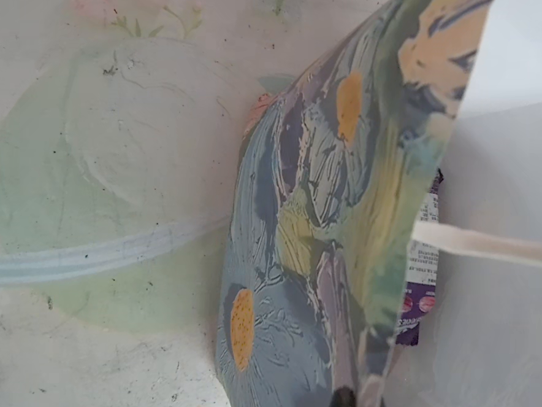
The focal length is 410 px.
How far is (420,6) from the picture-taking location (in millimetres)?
84

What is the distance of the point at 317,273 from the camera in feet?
0.38

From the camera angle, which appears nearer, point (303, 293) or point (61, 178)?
point (303, 293)

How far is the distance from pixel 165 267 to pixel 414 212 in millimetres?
265

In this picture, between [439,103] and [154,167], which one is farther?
[154,167]

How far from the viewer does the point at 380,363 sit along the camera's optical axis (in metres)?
0.08

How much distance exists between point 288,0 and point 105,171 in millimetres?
176

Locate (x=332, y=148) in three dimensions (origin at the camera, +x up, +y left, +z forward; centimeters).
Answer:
(1.4, -1.8, 11.2)

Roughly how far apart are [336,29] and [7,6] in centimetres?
21.5

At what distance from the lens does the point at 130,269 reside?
314mm

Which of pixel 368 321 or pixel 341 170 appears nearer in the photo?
pixel 368 321

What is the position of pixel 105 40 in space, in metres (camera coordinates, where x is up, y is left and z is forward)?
(0.103, 0.106, 0.302)

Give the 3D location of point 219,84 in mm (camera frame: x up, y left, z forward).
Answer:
(83, 34, 315)

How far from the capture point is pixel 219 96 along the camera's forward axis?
315 mm

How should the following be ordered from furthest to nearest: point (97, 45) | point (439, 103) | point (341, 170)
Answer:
point (97, 45) → point (341, 170) → point (439, 103)

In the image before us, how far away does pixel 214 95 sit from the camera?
31.5cm

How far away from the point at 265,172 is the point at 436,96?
0.11m

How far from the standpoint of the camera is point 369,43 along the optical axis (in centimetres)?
10.0

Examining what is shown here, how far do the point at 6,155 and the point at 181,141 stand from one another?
0.329ft

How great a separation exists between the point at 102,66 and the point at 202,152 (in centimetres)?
8.1

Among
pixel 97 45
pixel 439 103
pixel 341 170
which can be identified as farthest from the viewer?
pixel 97 45

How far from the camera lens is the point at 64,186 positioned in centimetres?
30.4

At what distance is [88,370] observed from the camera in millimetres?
314
